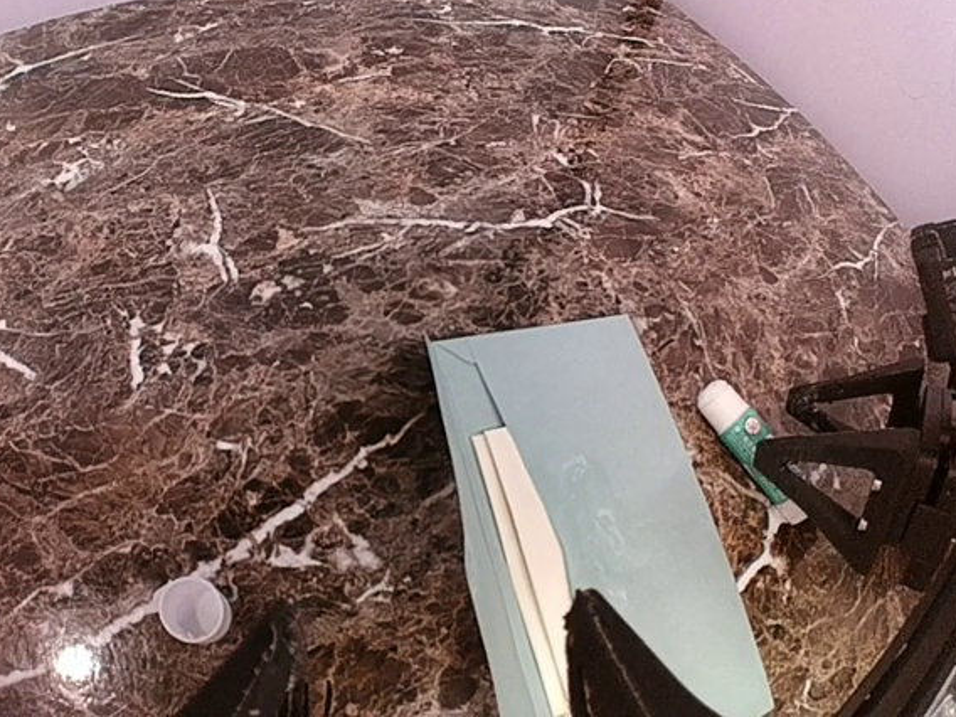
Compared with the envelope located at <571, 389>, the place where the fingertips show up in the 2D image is lower.
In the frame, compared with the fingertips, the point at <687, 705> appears lower.
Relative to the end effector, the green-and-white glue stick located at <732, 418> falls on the right.
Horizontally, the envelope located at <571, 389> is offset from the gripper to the right.
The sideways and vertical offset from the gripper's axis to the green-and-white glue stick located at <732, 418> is 15.2 cm right and 6.6 cm down.
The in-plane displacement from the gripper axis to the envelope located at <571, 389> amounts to 6.6 cm right and 5.4 cm down.
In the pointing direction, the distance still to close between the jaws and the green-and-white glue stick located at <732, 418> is 15.5 cm.
